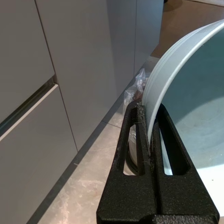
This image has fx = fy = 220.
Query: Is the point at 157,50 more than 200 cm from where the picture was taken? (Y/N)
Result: N
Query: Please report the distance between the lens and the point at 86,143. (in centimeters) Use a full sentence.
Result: In camera coordinates, the point at 86,143 has a depth of 96.2 cm.
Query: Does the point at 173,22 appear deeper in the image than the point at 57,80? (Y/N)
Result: Y
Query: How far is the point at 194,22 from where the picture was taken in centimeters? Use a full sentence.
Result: From the look of it, the point at 194,22 is 167.8 cm from the camera.
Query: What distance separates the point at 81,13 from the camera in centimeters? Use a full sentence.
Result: The point at 81,13 appears at a camera distance of 57.2 cm.
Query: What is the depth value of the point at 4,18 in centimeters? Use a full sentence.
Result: The depth of the point at 4,18 is 39.0 cm.
